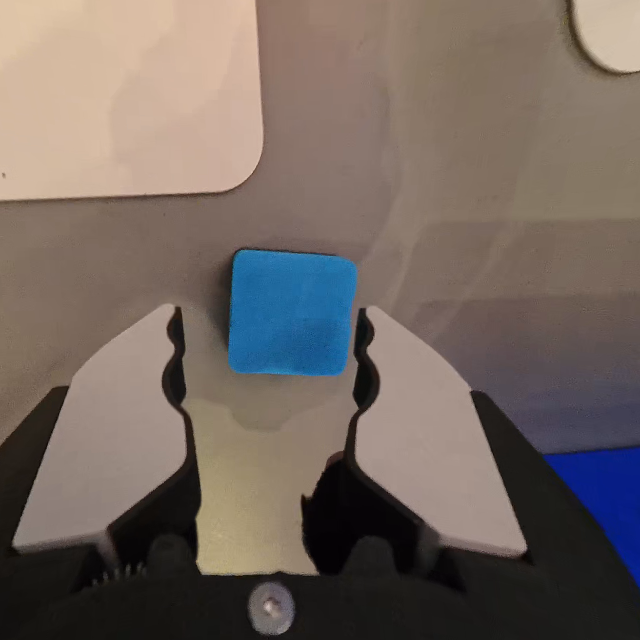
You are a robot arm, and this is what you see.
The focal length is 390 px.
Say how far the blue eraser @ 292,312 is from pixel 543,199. 5.2 inches
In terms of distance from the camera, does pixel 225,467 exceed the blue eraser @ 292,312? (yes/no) yes
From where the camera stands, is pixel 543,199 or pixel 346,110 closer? pixel 346,110
